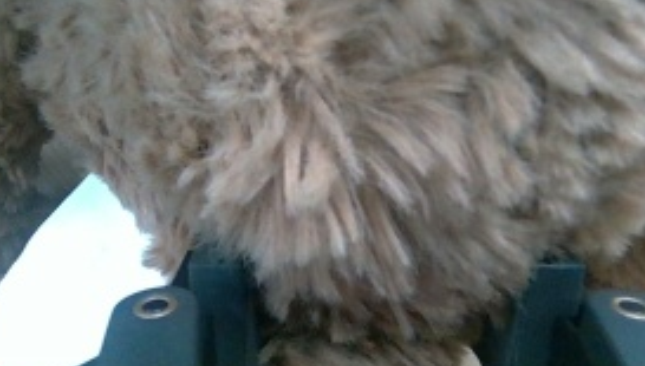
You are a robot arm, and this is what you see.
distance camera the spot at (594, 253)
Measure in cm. about 7.4 centimeters
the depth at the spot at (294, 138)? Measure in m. about 0.069 meters
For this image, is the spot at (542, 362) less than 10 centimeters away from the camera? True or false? true
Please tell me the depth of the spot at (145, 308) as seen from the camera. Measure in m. about 0.071 meters
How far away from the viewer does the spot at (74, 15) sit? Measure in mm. about 82 millimeters
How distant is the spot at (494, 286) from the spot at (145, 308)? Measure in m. about 0.050 meters
